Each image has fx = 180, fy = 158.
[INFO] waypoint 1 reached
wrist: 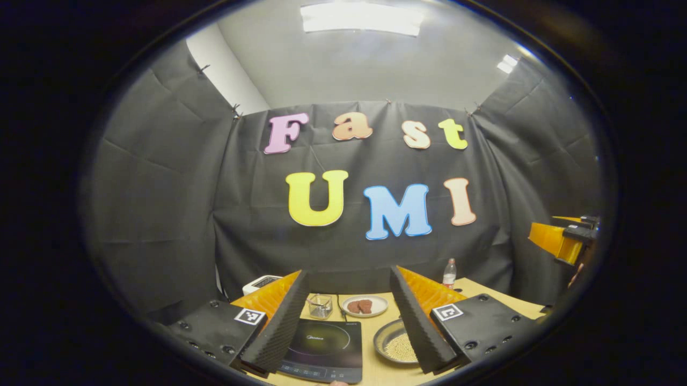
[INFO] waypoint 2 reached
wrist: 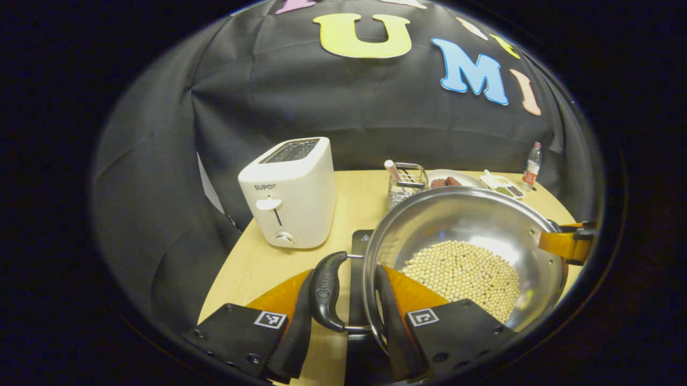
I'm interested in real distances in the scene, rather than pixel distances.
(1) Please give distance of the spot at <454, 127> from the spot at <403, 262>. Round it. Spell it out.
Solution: fifty-seven centimetres
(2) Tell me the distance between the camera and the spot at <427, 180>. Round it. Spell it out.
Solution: thirty-three centimetres
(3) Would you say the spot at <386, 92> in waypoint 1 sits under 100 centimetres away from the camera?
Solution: no
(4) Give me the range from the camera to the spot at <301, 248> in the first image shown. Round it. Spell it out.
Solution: eighty-eight centimetres
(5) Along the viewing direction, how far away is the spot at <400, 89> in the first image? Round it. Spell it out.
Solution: two hundred one centimetres
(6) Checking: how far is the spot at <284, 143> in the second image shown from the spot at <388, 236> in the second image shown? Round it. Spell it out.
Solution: thirty-two centimetres
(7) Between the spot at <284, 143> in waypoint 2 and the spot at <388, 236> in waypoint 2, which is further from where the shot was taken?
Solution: the spot at <284, 143> in waypoint 2
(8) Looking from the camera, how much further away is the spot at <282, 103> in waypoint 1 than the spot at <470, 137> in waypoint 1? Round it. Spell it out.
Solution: one hundred forty-six centimetres
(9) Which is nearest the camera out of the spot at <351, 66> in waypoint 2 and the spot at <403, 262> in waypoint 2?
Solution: the spot at <403, 262> in waypoint 2
